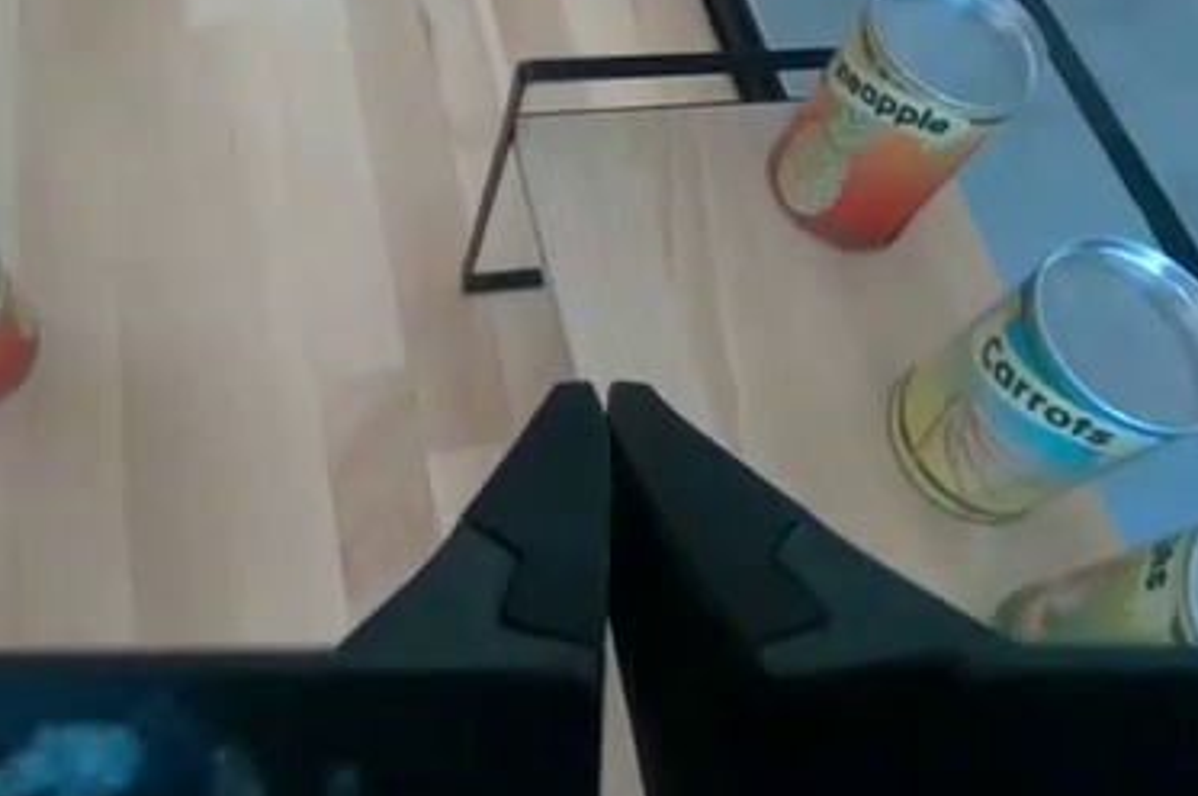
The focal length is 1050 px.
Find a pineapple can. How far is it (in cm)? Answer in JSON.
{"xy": [894, 104], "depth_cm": 37.2}
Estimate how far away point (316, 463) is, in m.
0.506
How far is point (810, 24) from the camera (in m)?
1.904
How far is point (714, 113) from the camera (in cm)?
46.4
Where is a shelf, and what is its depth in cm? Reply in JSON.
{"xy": [685, 239], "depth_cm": 42.9}
